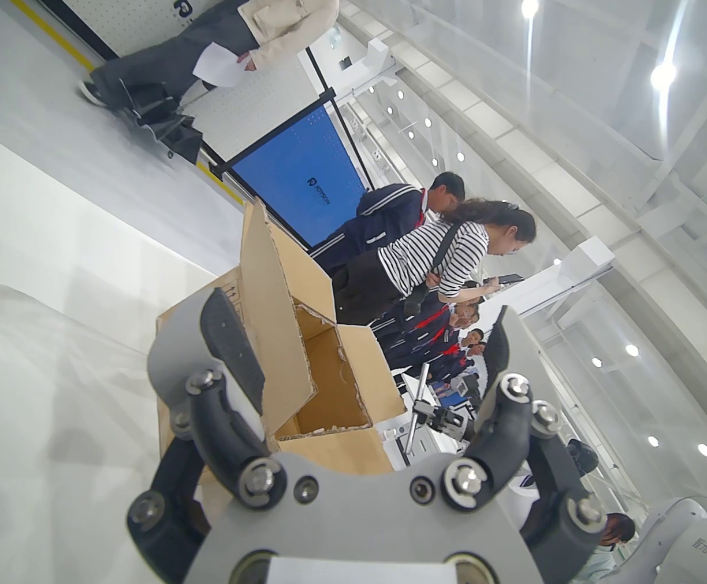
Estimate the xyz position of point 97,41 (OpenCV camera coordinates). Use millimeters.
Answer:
(-1498, -1457, 1480)

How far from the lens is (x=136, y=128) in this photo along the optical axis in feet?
5.524

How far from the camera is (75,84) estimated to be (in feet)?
4.460

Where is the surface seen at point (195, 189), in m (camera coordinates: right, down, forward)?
(-1.146, -0.744, 2.005)

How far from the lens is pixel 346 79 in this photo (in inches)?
218.86

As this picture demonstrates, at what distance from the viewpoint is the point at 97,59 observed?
1.541 meters

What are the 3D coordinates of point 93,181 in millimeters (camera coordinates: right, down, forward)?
(-1180, -502, 1221)

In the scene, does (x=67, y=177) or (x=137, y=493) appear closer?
(x=137, y=493)

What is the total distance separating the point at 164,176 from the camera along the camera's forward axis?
5.694 feet

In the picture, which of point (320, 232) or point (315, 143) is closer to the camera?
point (315, 143)

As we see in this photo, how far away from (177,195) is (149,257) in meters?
1.625

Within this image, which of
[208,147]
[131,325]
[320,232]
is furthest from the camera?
[320,232]

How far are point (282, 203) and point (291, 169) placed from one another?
0.411 meters

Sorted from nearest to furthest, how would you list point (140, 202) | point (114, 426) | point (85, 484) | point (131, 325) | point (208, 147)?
1. point (85, 484)
2. point (114, 426)
3. point (131, 325)
4. point (140, 202)
5. point (208, 147)

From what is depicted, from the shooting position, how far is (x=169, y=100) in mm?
1622

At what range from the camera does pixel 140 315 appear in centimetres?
39.7

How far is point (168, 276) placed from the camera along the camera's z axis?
48.4cm

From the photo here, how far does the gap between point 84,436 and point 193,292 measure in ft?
0.966

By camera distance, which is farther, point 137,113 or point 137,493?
point 137,113

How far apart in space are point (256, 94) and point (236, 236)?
1.076 metres

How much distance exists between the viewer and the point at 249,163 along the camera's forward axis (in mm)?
2477

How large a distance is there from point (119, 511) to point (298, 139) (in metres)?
2.724

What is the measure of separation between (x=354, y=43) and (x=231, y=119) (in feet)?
17.938
